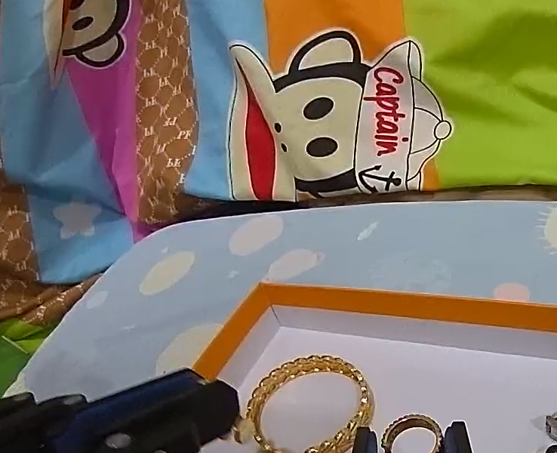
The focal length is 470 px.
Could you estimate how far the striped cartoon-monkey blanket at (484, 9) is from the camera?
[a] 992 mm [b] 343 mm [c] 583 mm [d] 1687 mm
b

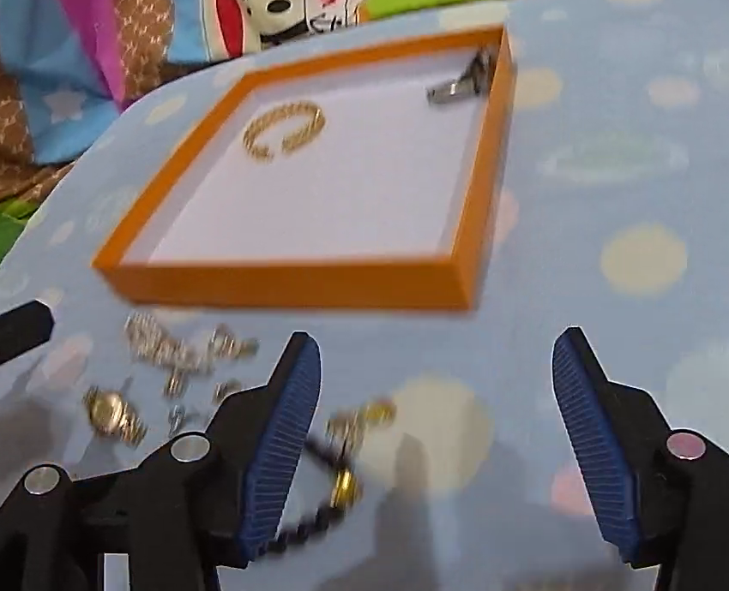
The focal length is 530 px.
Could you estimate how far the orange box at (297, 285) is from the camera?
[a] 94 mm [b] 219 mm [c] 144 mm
b

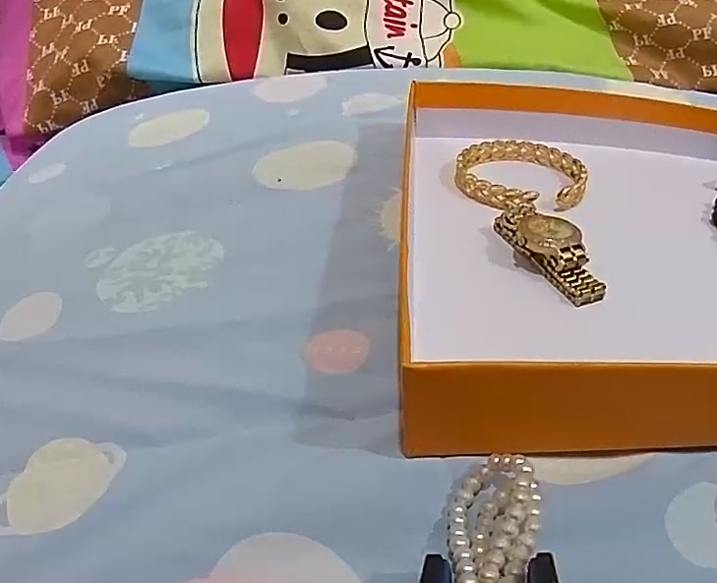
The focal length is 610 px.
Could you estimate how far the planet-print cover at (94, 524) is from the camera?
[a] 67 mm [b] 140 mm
b

